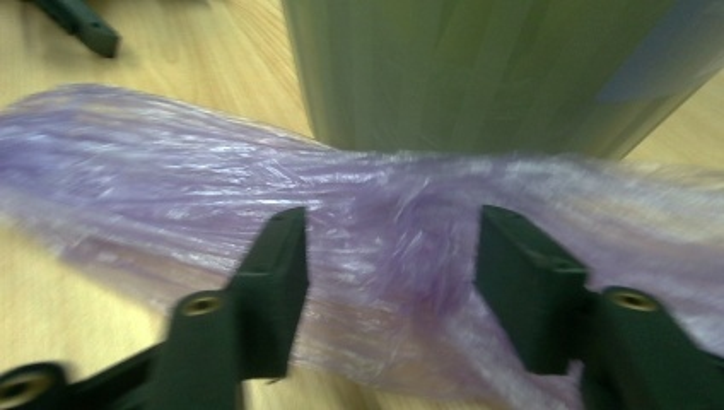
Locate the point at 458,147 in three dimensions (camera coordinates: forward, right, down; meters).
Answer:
(0.108, 0.028, -0.017)

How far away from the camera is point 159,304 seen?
0.106 metres

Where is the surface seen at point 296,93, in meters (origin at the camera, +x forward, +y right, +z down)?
(0.204, -0.036, -0.061)

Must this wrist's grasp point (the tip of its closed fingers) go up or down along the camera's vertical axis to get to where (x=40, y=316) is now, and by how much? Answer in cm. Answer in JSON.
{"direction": "down", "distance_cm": 3.2}

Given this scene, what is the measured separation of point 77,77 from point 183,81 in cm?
6.0

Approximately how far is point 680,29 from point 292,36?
114mm

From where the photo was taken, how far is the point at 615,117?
10.5 centimetres

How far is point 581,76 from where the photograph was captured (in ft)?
0.302

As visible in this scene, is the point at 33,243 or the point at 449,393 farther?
the point at 33,243

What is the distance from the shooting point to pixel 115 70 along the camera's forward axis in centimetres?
21.2

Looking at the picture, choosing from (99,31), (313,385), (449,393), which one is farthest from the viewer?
(99,31)

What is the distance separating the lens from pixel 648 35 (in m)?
0.082

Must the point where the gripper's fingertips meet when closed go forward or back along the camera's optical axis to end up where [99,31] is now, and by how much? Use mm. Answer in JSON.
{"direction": "forward", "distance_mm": 88}

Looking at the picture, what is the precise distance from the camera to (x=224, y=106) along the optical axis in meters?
0.195

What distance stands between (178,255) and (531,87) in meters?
0.109

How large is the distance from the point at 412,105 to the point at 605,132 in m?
0.058

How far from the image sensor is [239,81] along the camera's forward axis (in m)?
0.209

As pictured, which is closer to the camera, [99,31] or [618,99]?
[618,99]

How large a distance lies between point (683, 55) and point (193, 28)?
0.837ft

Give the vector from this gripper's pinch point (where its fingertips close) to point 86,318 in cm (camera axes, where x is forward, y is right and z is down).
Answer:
(1.4, -10.3, 3.3)

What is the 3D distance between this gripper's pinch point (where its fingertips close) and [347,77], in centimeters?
5.1

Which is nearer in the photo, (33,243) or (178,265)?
(178,265)

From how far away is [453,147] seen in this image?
109 millimetres

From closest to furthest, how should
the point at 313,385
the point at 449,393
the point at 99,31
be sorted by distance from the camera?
the point at 449,393 → the point at 313,385 → the point at 99,31

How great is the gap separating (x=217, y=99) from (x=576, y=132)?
6.69 inches

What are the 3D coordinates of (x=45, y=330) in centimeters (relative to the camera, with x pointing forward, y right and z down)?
(12.4, -10.6, 4.2)

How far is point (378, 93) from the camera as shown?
0.388ft
